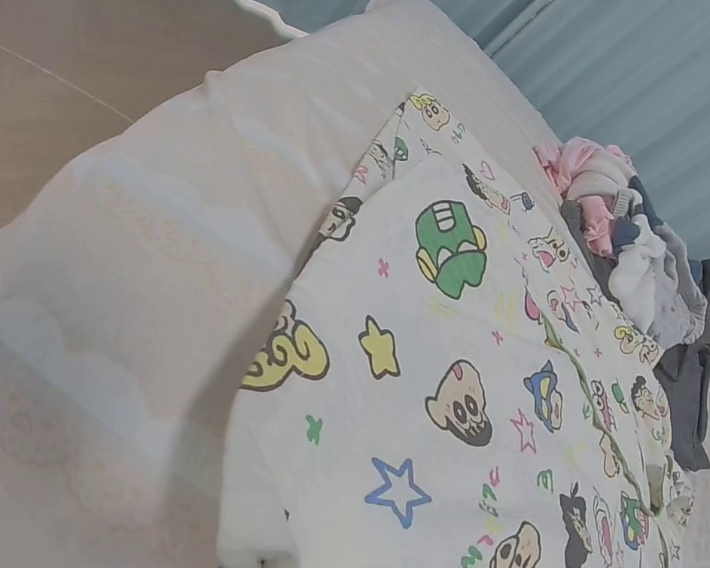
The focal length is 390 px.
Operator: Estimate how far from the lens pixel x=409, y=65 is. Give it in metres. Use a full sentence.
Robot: From the viewpoint of this photo, pixel x=409, y=65 is 0.47 metres away.
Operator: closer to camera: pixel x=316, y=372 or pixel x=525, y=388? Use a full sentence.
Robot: In this photo, of pixel x=316, y=372 and pixel x=525, y=388, the one closer to the camera is pixel x=316, y=372.
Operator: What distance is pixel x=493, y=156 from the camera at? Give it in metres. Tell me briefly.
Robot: The camera sees pixel x=493, y=156 at a depth of 0.49 metres.
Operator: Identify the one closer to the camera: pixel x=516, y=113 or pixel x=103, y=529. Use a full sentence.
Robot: Of pixel x=516, y=113 and pixel x=103, y=529, the shallower in depth is pixel x=103, y=529.
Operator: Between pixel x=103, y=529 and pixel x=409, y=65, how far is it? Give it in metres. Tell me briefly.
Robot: The distance separating pixel x=409, y=65 and pixel x=103, y=529 is roughly 0.54 metres.
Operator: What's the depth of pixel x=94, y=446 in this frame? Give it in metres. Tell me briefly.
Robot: The depth of pixel x=94, y=446 is 0.08 metres.
